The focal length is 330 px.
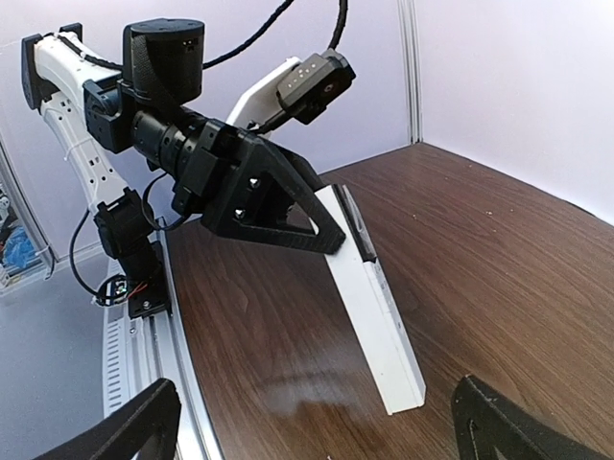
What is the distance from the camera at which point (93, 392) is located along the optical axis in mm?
310

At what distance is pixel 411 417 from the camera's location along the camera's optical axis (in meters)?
0.262

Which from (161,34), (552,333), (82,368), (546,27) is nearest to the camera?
(161,34)

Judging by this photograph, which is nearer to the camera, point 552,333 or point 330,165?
point 552,333

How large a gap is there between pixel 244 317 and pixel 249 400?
0.124 m

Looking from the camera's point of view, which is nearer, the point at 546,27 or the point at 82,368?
the point at 82,368

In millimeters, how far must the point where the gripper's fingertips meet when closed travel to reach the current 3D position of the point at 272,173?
131

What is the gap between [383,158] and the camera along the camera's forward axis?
78.2 centimetres

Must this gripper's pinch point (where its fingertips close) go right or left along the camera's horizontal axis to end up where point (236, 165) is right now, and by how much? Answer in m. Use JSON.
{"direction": "left", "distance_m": 0.048}

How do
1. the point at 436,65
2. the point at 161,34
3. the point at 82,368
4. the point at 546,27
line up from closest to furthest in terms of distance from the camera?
1. the point at 161,34
2. the point at 82,368
3. the point at 546,27
4. the point at 436,65

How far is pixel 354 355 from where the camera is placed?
1.102 ft

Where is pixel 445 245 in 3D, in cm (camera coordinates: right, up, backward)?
(20.4, -2.7, -46.8)

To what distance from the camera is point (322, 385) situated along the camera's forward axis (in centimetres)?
31.0

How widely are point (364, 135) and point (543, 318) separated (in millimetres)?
648

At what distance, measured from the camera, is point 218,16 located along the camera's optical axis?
1.777ft

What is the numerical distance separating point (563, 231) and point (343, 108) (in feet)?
1.873

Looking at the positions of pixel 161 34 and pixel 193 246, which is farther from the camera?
pixel 193 246

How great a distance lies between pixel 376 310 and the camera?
18.5cm

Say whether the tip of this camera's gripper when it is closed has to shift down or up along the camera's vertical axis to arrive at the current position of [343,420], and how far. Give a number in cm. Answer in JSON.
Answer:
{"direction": "down", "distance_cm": 12.9}

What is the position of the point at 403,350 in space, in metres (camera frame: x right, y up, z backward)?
(0.055, -0.073, -0.180)

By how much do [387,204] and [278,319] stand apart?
31.2 centimetres

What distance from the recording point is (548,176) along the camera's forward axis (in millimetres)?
563

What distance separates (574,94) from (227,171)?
25.31 inches

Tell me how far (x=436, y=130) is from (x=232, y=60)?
568 mm

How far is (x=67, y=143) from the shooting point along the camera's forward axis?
356mm

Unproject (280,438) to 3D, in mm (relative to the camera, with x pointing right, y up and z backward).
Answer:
(-30, -200, -264)

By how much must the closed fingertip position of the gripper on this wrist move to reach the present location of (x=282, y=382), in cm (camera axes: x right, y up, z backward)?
(-3.3, -11.0, -22.6)
